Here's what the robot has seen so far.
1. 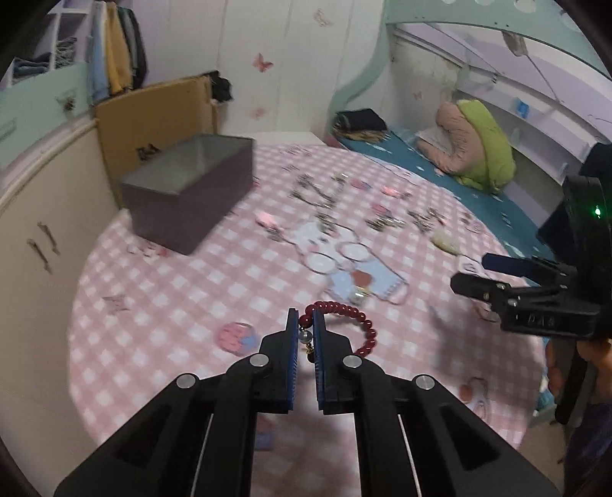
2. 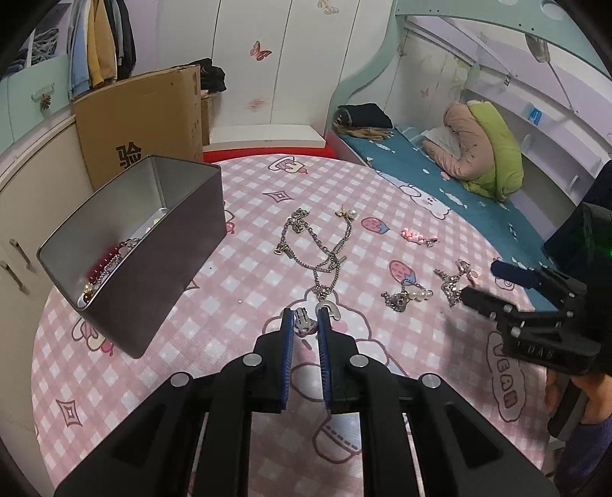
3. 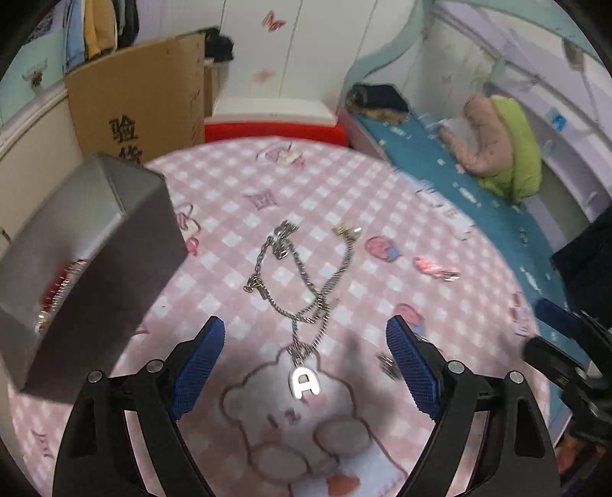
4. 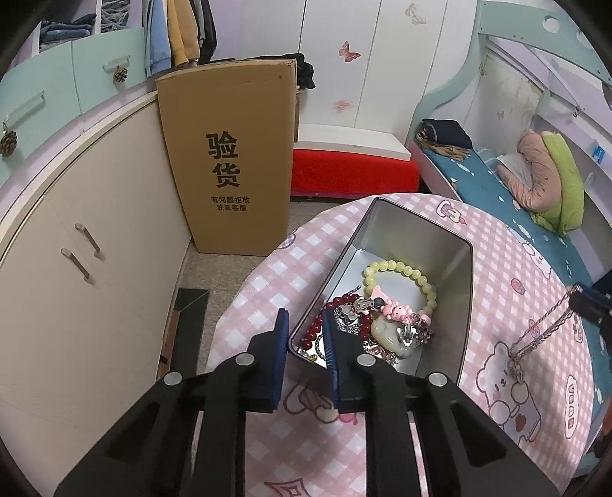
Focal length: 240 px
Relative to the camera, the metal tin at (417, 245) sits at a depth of 20 centimetres.
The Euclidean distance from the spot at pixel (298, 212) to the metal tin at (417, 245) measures 115 centimetres.
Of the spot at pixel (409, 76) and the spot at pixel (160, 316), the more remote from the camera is the spot at pixel (409, 76).
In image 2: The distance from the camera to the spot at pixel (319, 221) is 24 centimetres.
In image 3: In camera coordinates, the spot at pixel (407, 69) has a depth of 108 centimetres.
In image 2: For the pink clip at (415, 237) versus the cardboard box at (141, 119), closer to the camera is the pink clip.
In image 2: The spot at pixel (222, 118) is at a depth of 122 centimetres.
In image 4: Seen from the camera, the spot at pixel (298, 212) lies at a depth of 131 centimetres.
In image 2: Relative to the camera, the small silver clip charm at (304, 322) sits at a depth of 13 centimetres.
